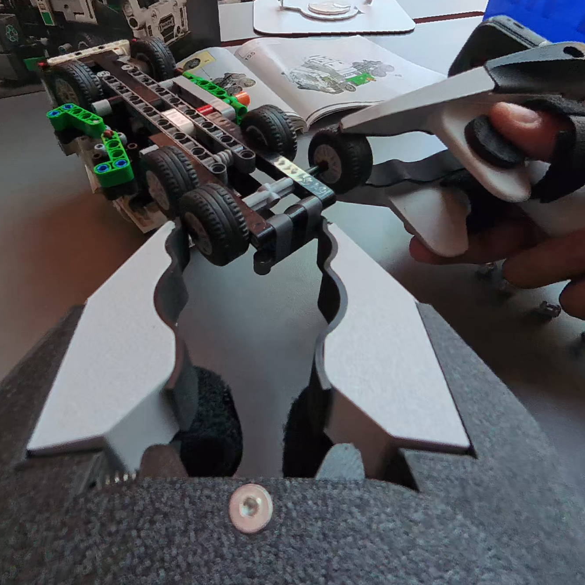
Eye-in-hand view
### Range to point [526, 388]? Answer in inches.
7.7 in, roughly.

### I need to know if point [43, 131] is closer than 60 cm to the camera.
Yes.

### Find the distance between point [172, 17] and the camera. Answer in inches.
Roughly 13.6 in.

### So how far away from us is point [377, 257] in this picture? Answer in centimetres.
Approximately 23.8 cm.

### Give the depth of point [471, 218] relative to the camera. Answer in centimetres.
I'd say 19.7 cm.

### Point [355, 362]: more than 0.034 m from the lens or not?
Yes.

